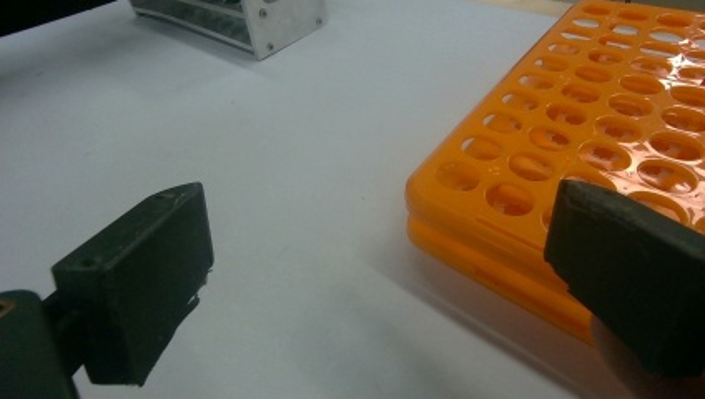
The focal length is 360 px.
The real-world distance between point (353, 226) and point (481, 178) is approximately 0.077 m.
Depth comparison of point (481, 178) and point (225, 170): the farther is point (225, 170).
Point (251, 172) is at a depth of 0.238 m.
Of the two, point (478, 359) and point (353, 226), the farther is point (353, 226).
